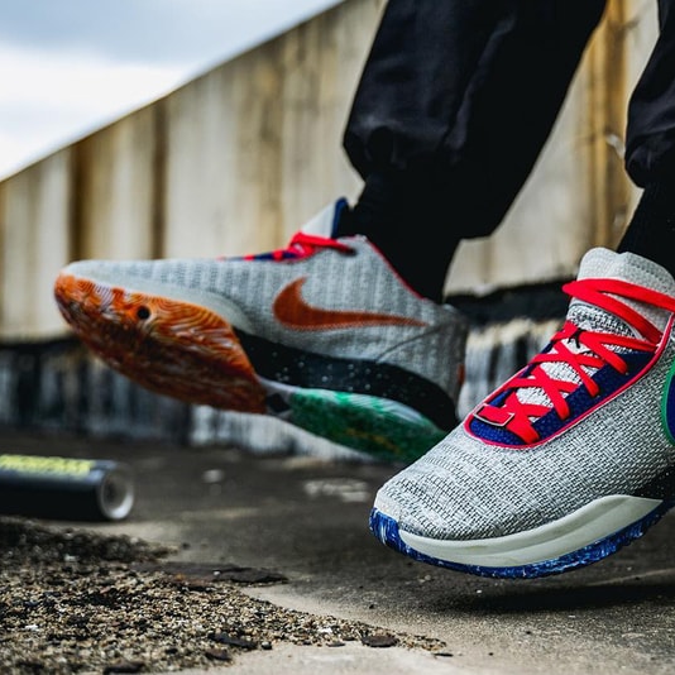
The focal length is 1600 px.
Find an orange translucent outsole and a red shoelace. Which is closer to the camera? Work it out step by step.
Orange translucent outsole: pixel (163, 343), depth: about 105.4 cm
Red shoelace: pixel (582, 358), depth: about 93.6 cm
Compare the depths: 93.6 < 105.4
Answer: red shoelace
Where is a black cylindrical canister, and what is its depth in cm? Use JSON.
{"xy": [46, 487], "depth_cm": 128.7}
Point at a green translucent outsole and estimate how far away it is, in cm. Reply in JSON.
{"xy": [364, 424], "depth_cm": 107.8}
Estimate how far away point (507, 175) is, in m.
1.142
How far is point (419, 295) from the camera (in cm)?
111.5
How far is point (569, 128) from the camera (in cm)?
153.0
